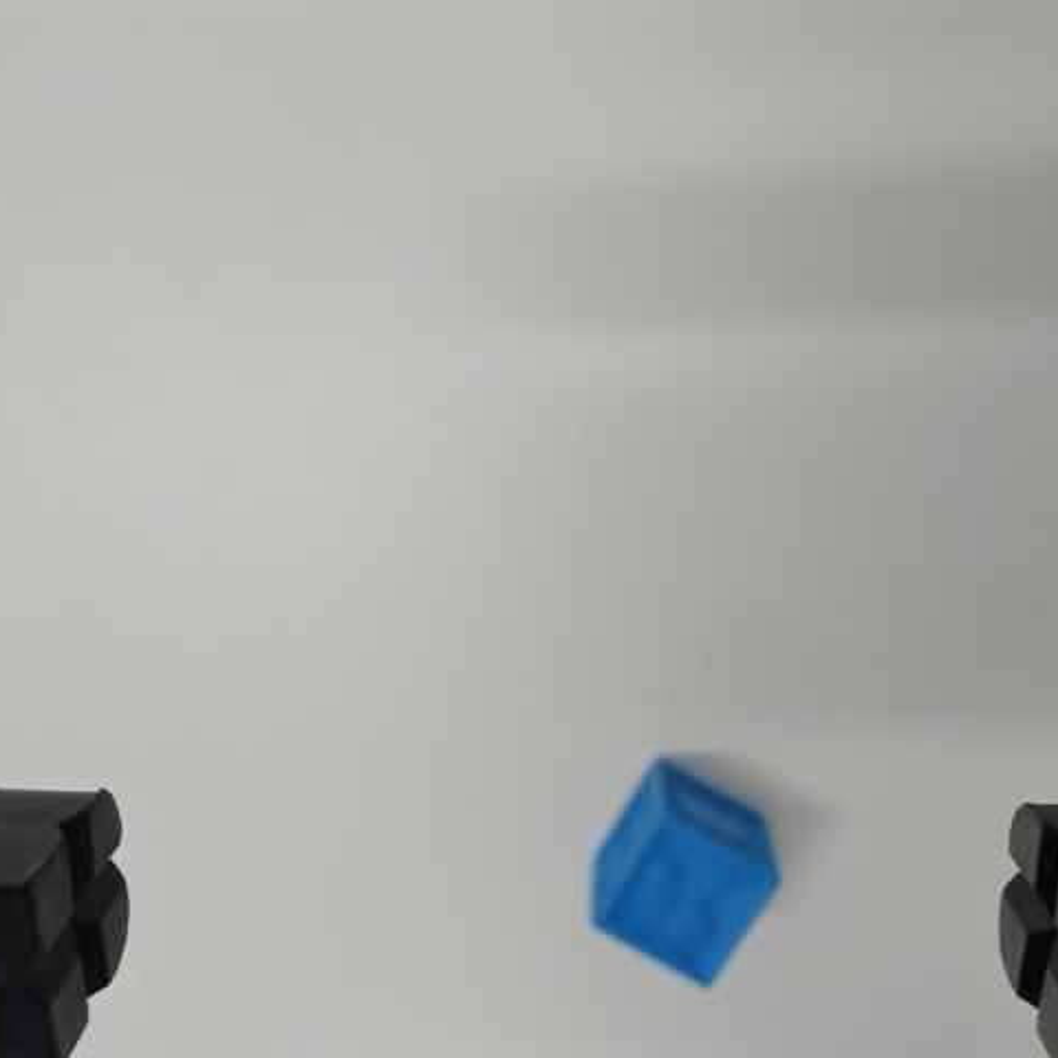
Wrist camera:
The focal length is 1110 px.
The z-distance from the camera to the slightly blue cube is 0.426 m.
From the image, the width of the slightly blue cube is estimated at 0.067 m.
